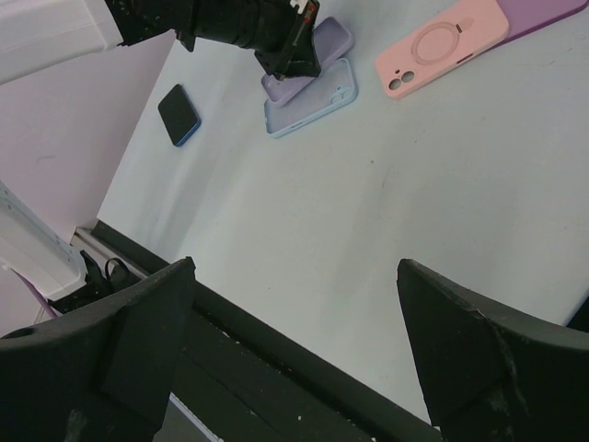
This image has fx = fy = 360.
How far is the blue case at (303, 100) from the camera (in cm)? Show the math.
Actual size: about 15.1 cm
Edges: (266, 120), (353, 76)
Apparent size = sqrt((353 - 266)^2 + (120 - 76)^2) = 97 px
Depth = focal length * actual size / apparent size = 360 * 15.1 / 97 = 56.0 cm
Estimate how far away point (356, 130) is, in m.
0.483
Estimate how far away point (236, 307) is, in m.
0.519
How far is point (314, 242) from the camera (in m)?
0.473
